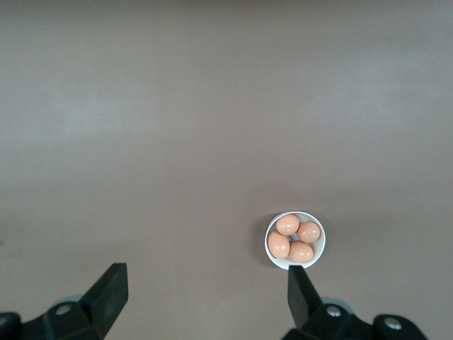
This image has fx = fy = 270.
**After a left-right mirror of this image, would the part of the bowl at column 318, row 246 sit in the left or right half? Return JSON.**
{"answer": "left"}

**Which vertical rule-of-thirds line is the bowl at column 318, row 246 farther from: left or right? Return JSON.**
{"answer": "left"}

